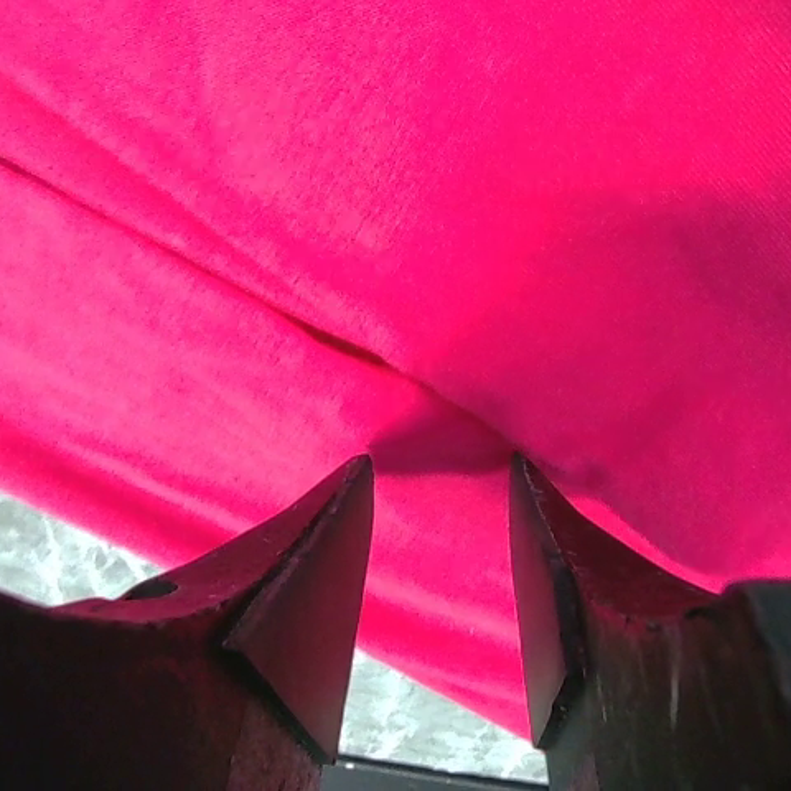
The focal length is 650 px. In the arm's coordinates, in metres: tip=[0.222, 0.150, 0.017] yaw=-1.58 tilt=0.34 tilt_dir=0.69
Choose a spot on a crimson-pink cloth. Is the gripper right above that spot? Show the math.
Crimson-pink cloth: at (648, 246)
Going straight down, the gripper lands at: (440, 466)
Error right in the image ~ 0.038 m
Error up in the image ~ 0.057 m
Image right, in the arm's axes = (cos(yaw), sin(yaw)) = (cos(-1.58), sin(-1.58)) = (-0.009, -1.000)
Image up, in the arm's axes = (-sin(yaw), cos(yaw)) = (1.000, -0.009)
Move = error right * image right + error up * image up = 0.038 * (-0.009, -1.000) + 0.057 * (1.000, -0.009) = (0.057, -0.039) m
New position = tip + move = (0.222, 0.150) + (0.057, -0.039) = (0.279, 0.111) m
Length of the move = sqrt(0.057**2 + (-0.039)**2) = 0.069 m
Lined up (within 0.02 m)? 0.069 >= 0.02, so no
